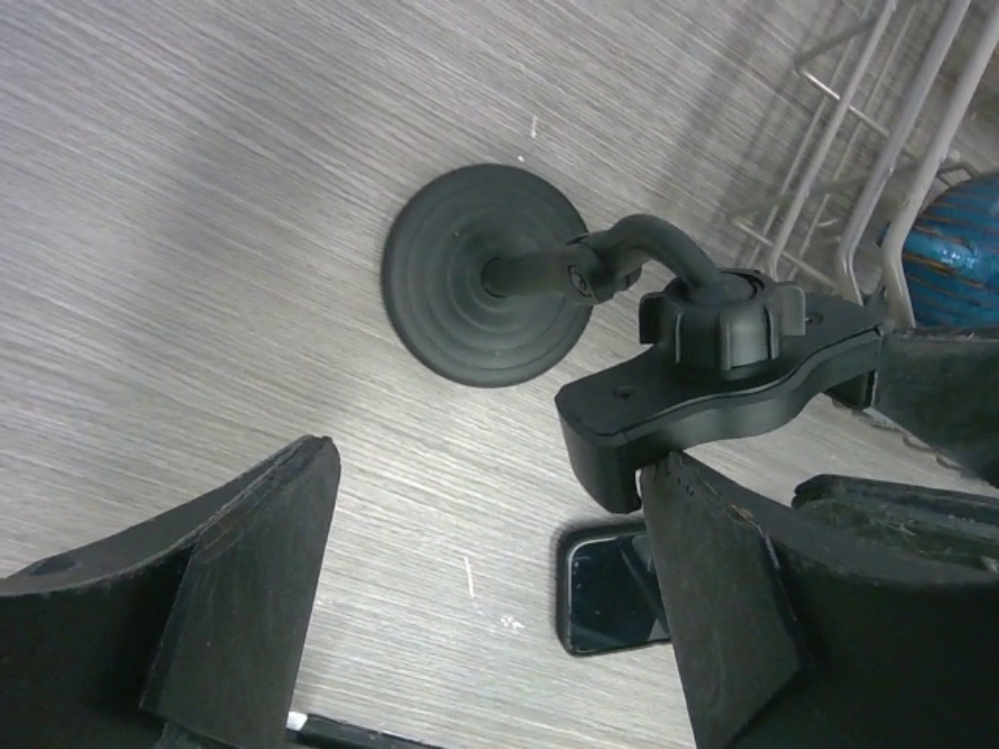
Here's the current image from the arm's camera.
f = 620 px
> Estimate how far the phone at [609, 601] sits to the left or right of the gripper tips. (in centimetres) Digits only. Count right as positive.
6.6
> Along the approach axis only, how far from the fingertips to the phone at [609, 601] (centimetres)? Digits only.
4.3
